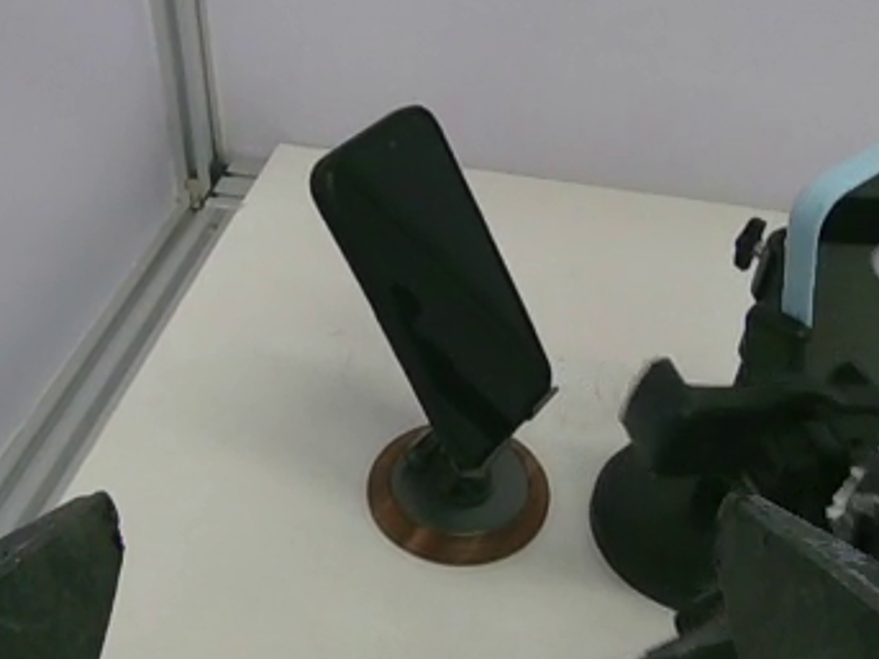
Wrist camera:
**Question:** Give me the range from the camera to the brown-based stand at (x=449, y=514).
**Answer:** 50.0 cm

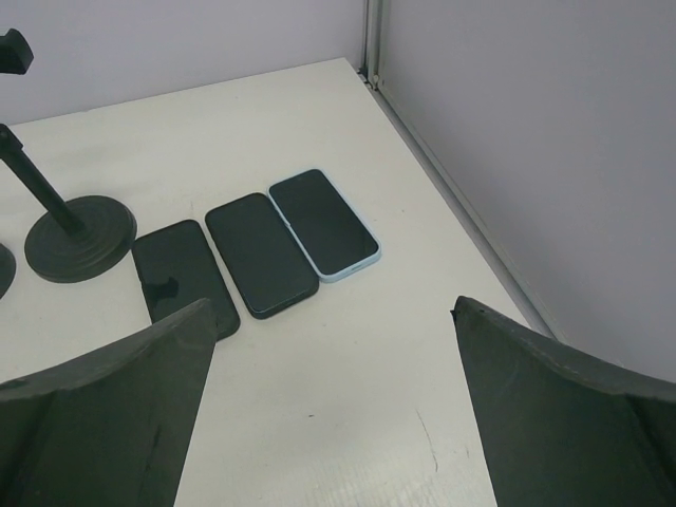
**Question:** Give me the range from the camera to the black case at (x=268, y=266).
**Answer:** 41.7 cm

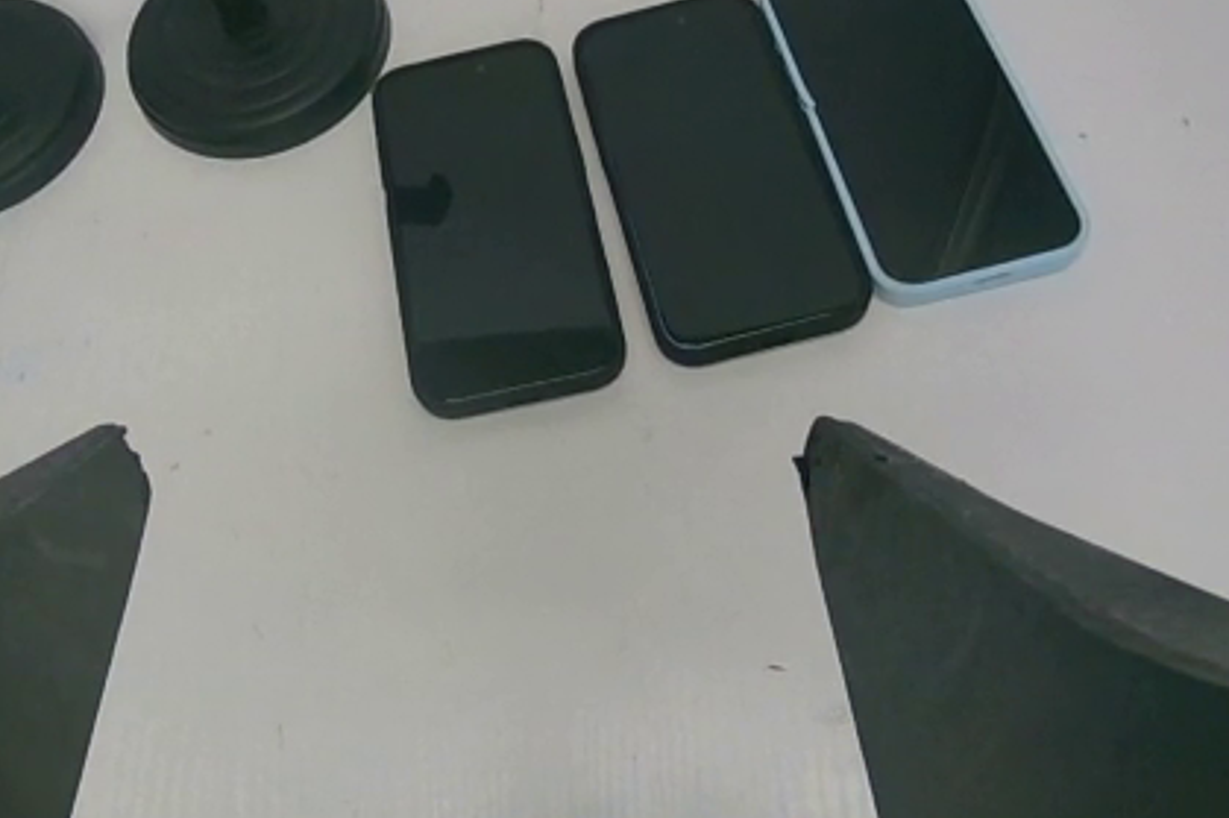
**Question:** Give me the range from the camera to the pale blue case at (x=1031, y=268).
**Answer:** 38.2 cm

